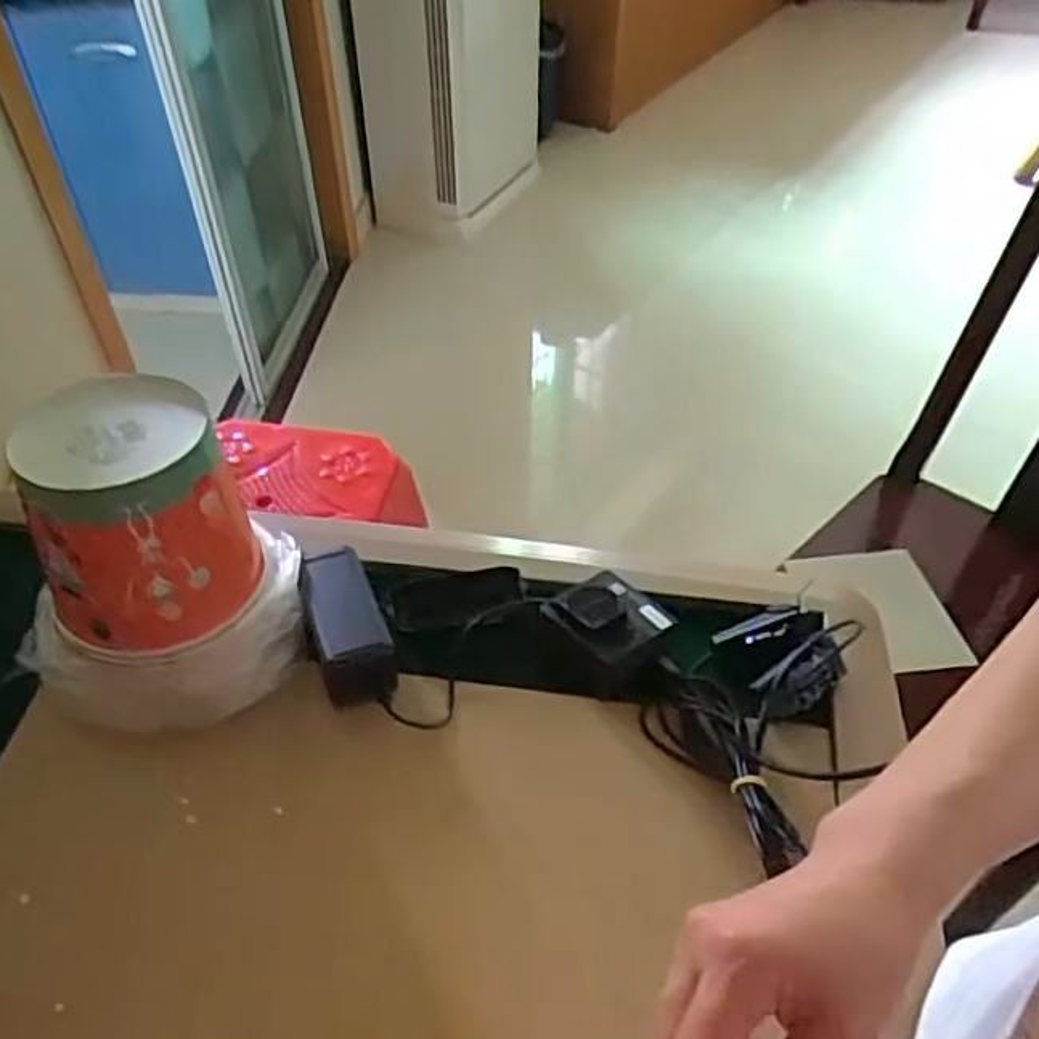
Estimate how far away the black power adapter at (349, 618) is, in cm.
69.5
